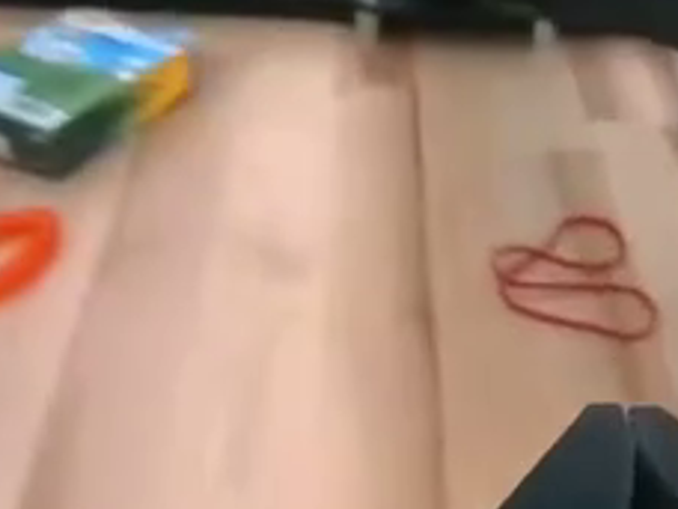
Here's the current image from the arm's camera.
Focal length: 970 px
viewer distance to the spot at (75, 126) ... 0.473 m
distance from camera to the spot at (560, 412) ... 0.359 m
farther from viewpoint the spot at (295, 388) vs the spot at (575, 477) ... the spot at (295, 388)
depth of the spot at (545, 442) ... 0.348 m
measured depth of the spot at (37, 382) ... 0.379 m
